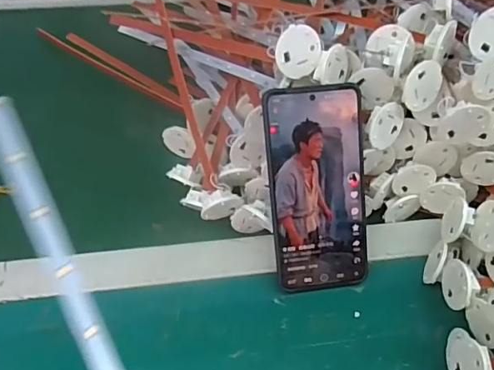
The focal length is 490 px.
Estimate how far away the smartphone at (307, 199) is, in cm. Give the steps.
Opposite edges: (310, 86), (324, 289)
Physical size across the line of sight ≈ 16.4 cm
Apparent size = √((324 - 310)² + (289 - 86)²) = 203 px
Distance from the camera = focal length × physical size / apparent size = 490 × 16.4 / 203 = 39.6 cm
